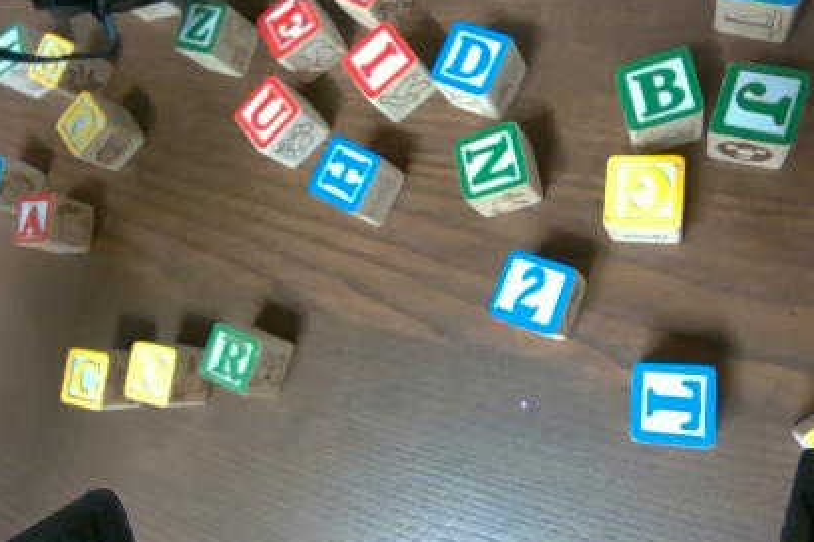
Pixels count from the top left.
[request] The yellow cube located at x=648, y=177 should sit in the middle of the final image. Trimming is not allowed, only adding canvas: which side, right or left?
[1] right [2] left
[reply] [1]
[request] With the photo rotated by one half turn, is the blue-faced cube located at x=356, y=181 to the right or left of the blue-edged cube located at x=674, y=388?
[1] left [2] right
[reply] [2]
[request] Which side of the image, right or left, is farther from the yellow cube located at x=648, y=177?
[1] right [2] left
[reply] [2]
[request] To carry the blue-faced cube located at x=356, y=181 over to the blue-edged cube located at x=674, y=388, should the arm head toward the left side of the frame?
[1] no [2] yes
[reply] [1]
